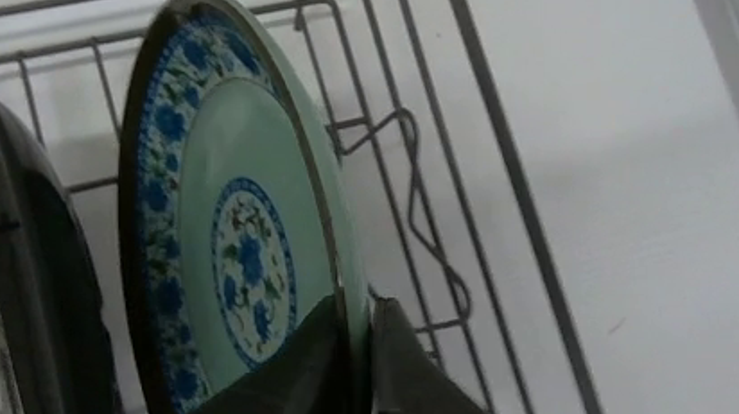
Give me the fingertip distance to the dish rack at pixel x=31, y=6.
A. 172.5 cm
B. 24.5 cm
C. 90.0 cm
D. 46.9 cm
B. 24.5 cm
Give me the fingertip distance to the patterned plate at pixel x=230, y=171.
A. 21.1 cm
B. 12.6 cm
C. 7.5 cm
C. 7.5 cm
Give me the fingertip distance to the black plate at pixel x=42, y=273.
A. 8.9 cm
B. 23.5 cm
C. 38.0 cm
D. 14.5 cm
A. 8.9 cm
